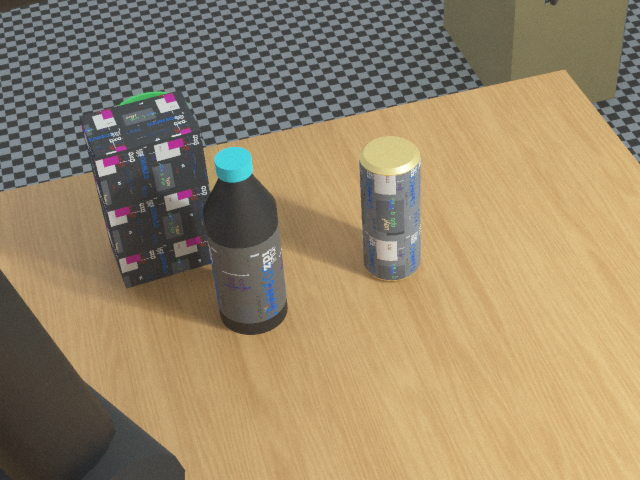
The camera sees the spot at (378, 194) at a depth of 101.2 cm.
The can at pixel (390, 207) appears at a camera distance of 101.9 cm.
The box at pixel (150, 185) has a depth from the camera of 103.2 cm.
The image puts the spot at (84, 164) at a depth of 245.6 cm.
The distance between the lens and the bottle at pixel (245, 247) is 97.4 cm.
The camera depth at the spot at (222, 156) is 95.2 cm.
